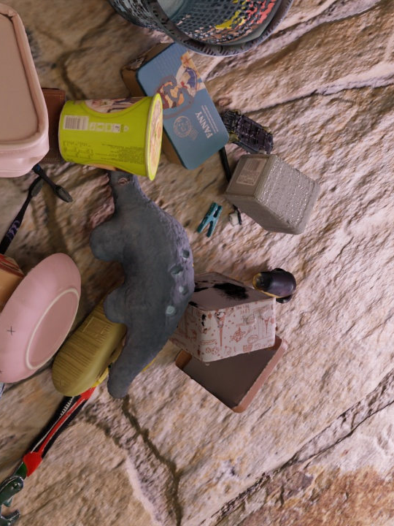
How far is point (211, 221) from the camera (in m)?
1.053
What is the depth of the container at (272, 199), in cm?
104.2
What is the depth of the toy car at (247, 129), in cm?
103.3
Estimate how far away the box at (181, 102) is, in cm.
95.6
